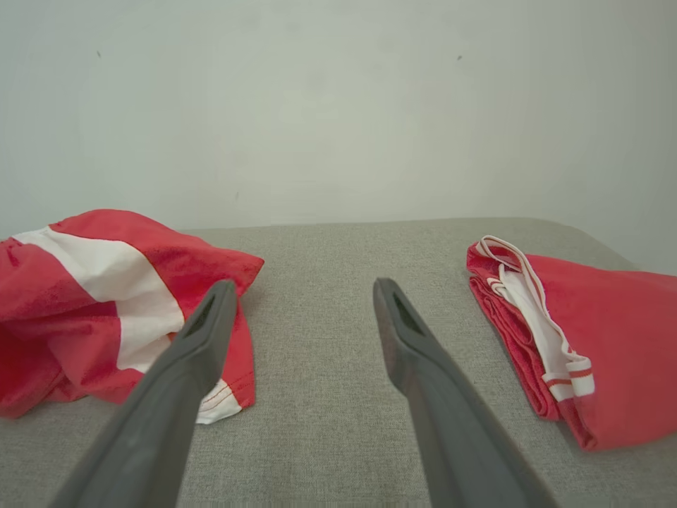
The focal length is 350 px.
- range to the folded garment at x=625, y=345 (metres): 0.221
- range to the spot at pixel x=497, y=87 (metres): 0.590
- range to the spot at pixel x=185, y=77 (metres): 0.562
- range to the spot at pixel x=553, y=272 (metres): 0.289
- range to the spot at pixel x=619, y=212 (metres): 0.693
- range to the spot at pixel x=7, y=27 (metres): 0.514
